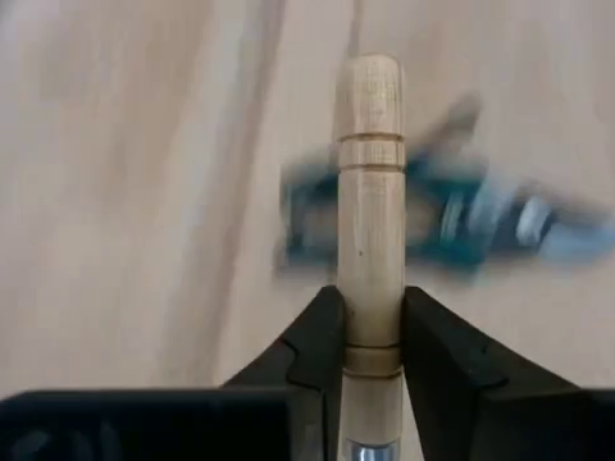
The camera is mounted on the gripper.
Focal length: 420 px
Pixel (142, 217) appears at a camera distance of 0.204 meters.
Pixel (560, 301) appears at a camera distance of 0.178 meters.
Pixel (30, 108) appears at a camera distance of 0.231 meters.
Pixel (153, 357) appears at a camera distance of 0.181 meters.
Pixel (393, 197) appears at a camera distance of 0.099 meters.
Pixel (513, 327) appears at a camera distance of 0.175 meters.
